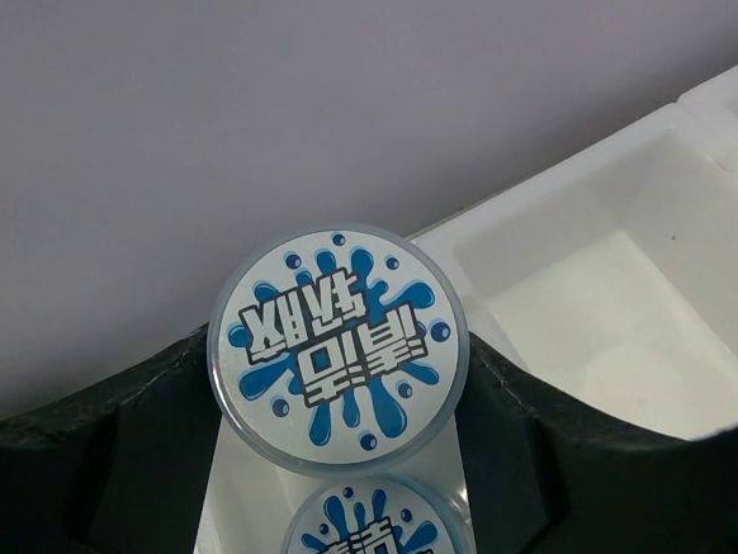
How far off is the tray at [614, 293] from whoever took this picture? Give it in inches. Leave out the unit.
10.0
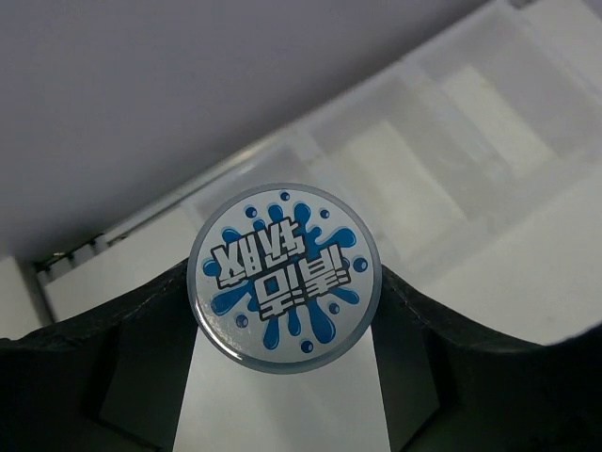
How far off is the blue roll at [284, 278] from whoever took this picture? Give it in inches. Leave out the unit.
4.5
